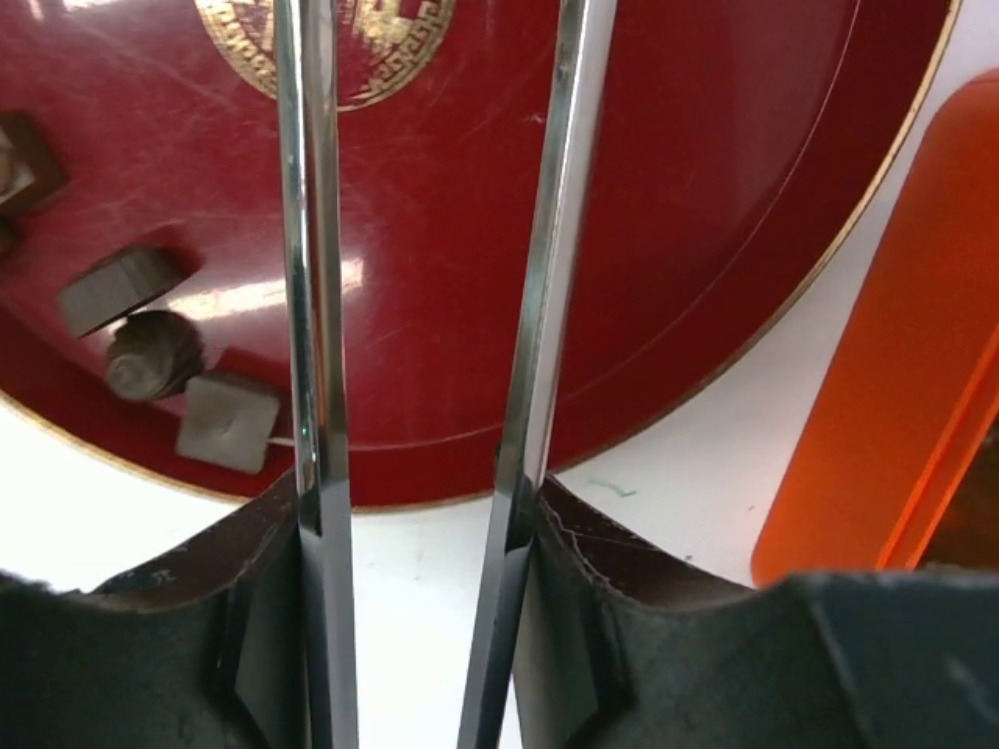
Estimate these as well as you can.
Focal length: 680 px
After a vertical flip of this frame, where would the orange box at (985, 237) appear: right or left? Return JSON.
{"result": "right"}
If you stood in front of the camera looking at it, would the orange box at (985, 237) be on your right? Return JSON.
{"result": "no"}
